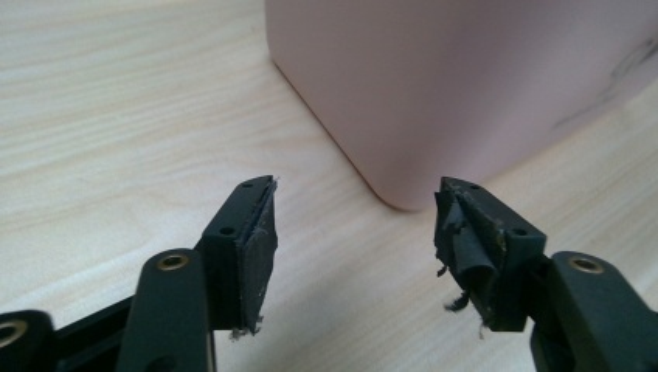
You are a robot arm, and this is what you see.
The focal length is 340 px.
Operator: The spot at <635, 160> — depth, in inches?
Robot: 7.9 inches or so.
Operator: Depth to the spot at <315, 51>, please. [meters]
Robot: 0.160 meters.
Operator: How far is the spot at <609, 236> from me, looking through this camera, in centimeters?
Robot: It's 16.5 centimeters away.
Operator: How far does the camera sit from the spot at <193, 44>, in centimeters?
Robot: About 21.4 centimeters.
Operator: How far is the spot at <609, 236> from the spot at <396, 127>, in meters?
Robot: About 0.127 meters, straight-line.
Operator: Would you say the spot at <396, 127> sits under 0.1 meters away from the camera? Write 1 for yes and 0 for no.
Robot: 0
